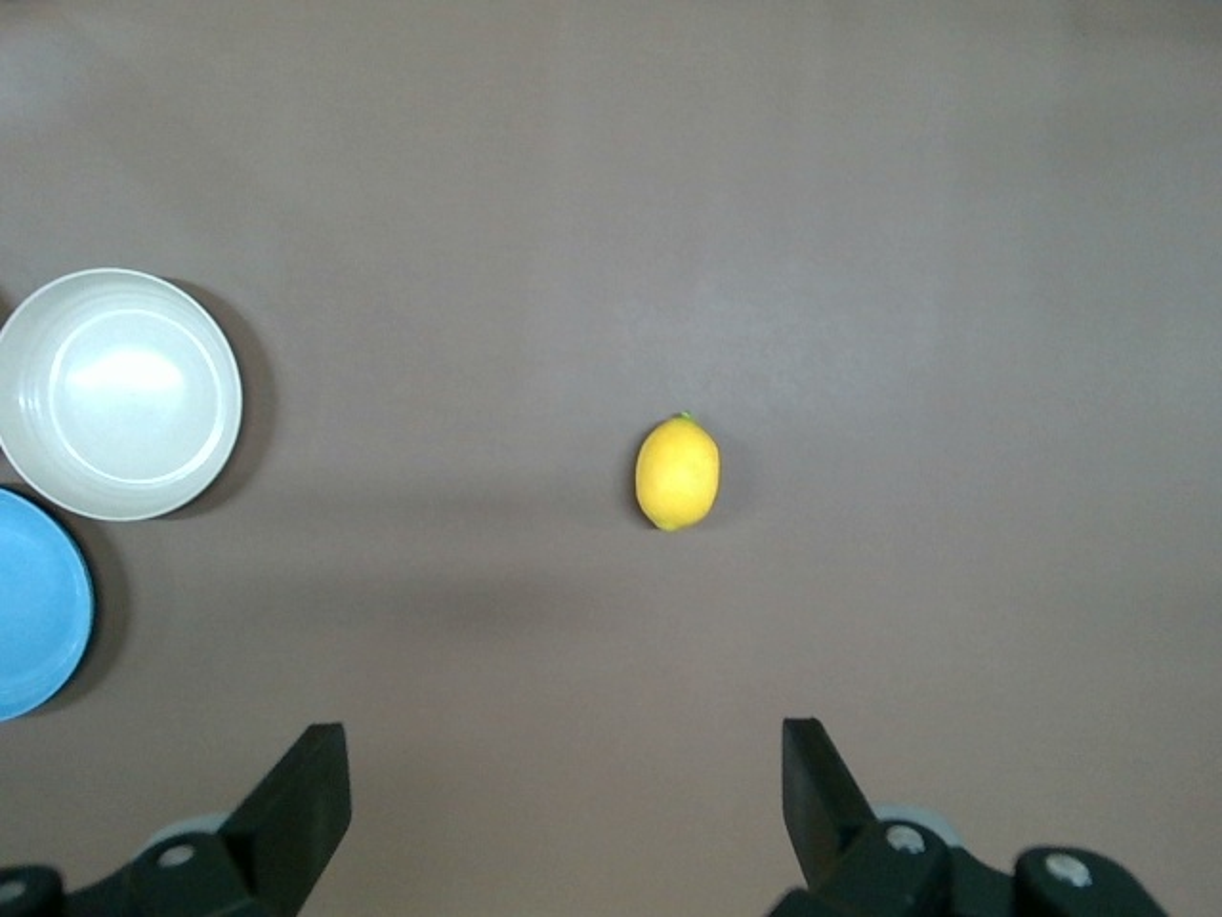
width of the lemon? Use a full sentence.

The real width of the lemon is roughly 6.2 centimeters.

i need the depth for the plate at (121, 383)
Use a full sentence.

The distance between the camera and the plate at (121, 383) comes out to 59.0 centimeters.

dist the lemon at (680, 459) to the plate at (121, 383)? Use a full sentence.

Measured point to point, the lemon at (680, 459) and the plate at (121, 383) are 45.2 centimeters apart.

